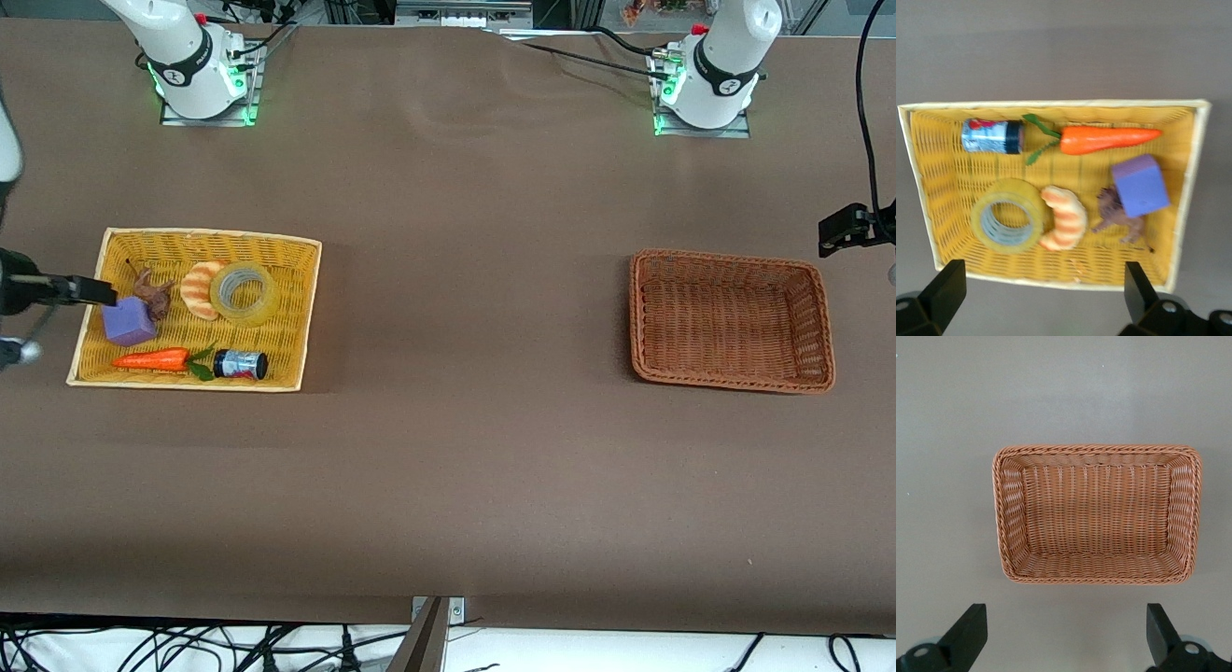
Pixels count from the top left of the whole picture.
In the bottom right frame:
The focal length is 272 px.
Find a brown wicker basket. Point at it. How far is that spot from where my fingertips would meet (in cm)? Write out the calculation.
Where the fingertips would meet: pixel (1067, 609), depth ≈ 16.4 cm
Brown wicker basket: pixel (1096, 450), depth ≈ 43.4 cm
Forward = object depth - fingertip depth = 43.4 - 16.4 = 27.0 cm
Right of the fingertips ≈ 3.0 cm
Down from the fingertips ≈ -15.3 cm
Distance = √(forward² + right² + down²) = √(27.0² + 3.0² + (-15.3)²) = 31.2 cm
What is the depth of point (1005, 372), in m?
0.47
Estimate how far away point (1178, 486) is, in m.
0.48
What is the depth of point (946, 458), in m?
0.50
